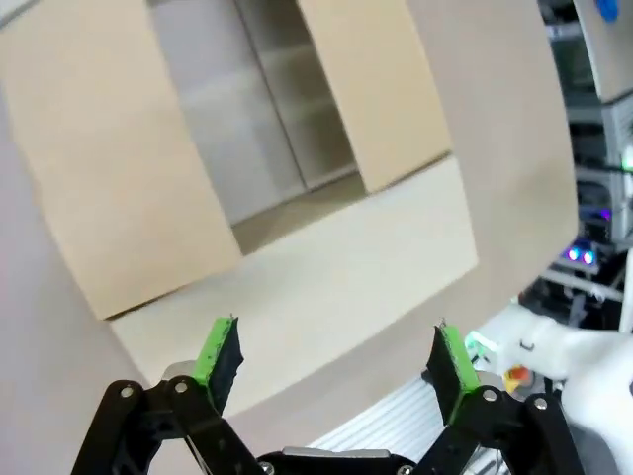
Prompt: If I'm looking through this camera, how far away is the box at [129, 168]?
A: 216 mm
B: 383 mm
C: 122 mm
Response: A

Prompt: Need depth of the point at [305, 237] from the camera.
A: 580 mm
B: 141 mm
C: 1176 mm
D: 286 mm
Response: D

Prompt: Work out how far the point at [31, 239] is from the camera's viewpoint.
A: 438 mm
B: 281 mm
C: 684 mm
D: 1068 mm
Response: B

Prompt: distance camera the point at [218, 58]
A: 781 mm
B: 502 mm
C: 208 mm
D: 323 mm
Response: D

Prompt: Tell which is farther away: the point at [604, 292] or the point at [88, 274].
A: the point at [604, 292]
B: the point at [88, 274]
Response: A

Prompt: What depth would a depth sensor at the camera report for the point at [185, 32]?
A: 131 mm
B: 303 mm
C: 199 mm
D: 86 mm
Response: B

Prompt: how far away is the point at [56, 310] from the camera in this shot
A: 303 mm
B: 514 mm
Response: A

Prompt: I'd like to know the distance between the box at [129, 168] and the point at [604, 292].
A: 920 mm
B: 3706 mm
C: 7438 mm
D: 1847 mm
Response: D

